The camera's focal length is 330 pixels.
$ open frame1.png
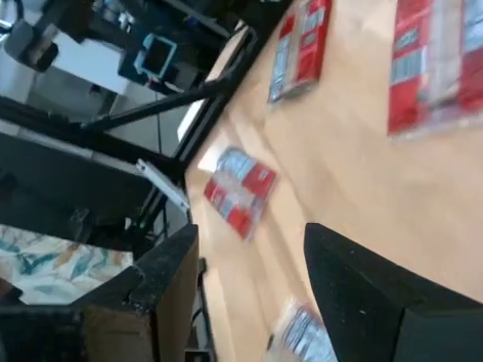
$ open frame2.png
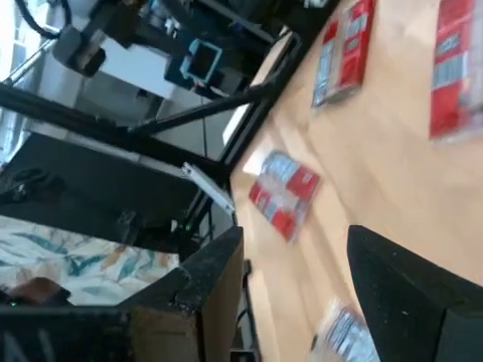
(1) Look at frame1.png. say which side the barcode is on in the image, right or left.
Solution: right
